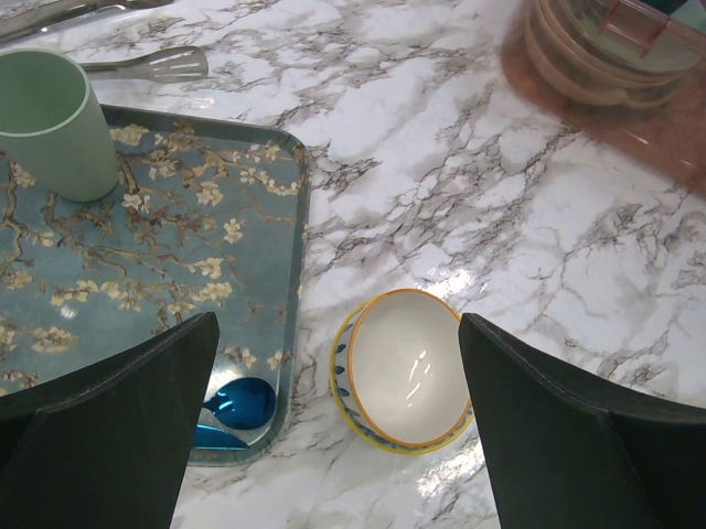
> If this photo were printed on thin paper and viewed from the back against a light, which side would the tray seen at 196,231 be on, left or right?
right
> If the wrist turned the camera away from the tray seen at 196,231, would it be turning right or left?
right
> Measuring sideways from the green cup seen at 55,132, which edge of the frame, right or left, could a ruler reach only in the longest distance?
right
